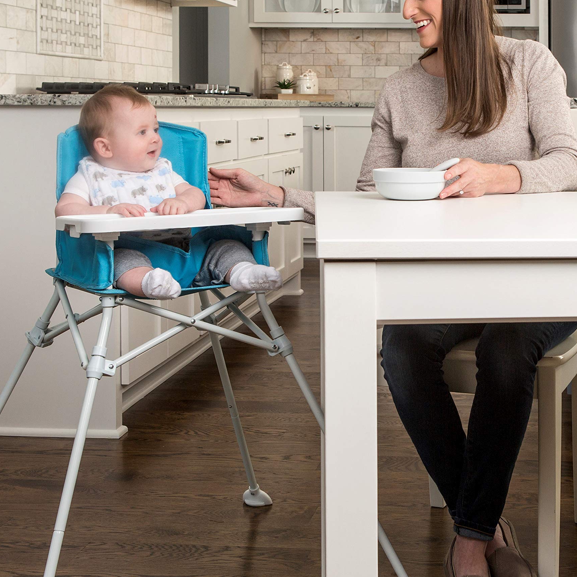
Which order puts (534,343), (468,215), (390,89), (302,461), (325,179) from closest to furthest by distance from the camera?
(468,215) < (534,343) < (390,89) < (302,461) < (325,179)

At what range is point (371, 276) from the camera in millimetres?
1123

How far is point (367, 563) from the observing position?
1.20 m

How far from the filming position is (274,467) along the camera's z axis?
2422mm

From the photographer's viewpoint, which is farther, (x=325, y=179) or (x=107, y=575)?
(x=325, y=179)

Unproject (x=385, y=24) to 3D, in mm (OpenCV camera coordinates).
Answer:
(613, -1664, 6320)

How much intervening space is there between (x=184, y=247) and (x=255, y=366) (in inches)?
73.0

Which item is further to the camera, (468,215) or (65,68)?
(65,68)

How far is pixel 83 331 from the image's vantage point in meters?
2.76

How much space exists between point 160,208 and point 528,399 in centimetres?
67

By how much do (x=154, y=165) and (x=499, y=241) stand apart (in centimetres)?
88

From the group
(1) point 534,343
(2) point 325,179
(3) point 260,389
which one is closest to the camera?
(1) point 534,343

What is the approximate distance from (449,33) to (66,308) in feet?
2.85

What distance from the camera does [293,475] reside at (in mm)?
2366

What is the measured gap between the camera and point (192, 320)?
58.8 inches

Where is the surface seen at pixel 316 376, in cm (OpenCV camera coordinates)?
(9, 29, 328)

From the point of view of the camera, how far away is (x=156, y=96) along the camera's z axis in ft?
9.51

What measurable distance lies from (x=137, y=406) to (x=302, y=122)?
8.84 feet

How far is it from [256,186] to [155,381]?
153cm

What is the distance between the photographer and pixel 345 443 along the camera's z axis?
1.18 meters

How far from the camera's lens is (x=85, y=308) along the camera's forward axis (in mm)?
2710

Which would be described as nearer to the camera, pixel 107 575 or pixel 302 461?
pixel 107 575

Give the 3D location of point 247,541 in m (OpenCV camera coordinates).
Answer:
(-0.08, 0.51, 1.96)
